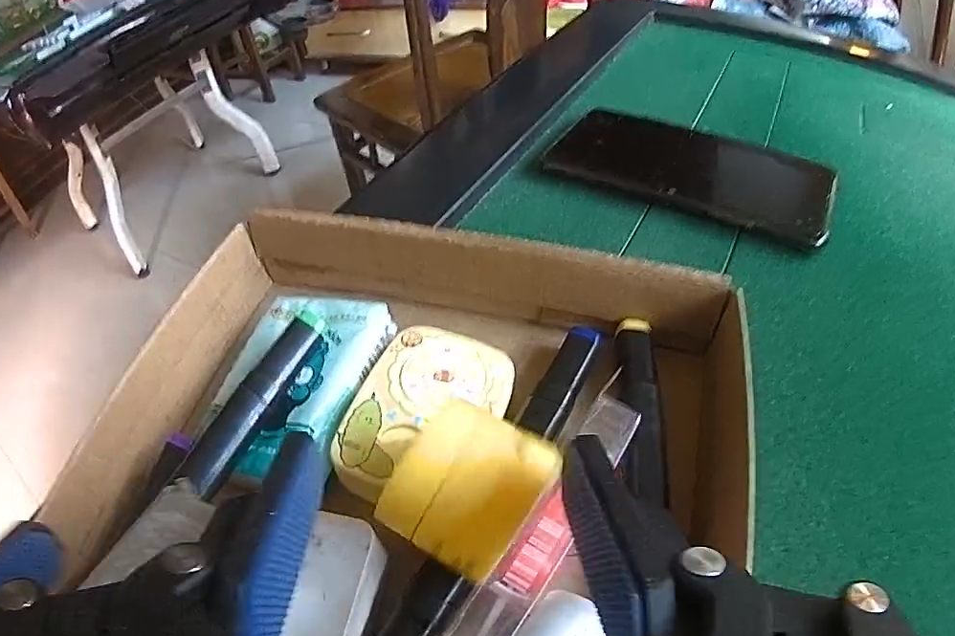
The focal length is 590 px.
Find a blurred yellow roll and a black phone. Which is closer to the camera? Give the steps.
Blurred yellow roll: at (465, 495), depth ≈ 14.1 cm
Black phone: at (690, 176), depth ≈ 27.5 cm
Compare the depths: 14.1 < 27.5
Closer: blurred yellow roll
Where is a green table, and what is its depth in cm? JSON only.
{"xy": [923, 276], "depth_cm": 21.1}
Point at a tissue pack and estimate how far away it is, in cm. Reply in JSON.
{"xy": [330, 332], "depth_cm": 20.1}
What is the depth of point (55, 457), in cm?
118.2
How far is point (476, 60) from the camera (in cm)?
107.5
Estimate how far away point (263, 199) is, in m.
1.768
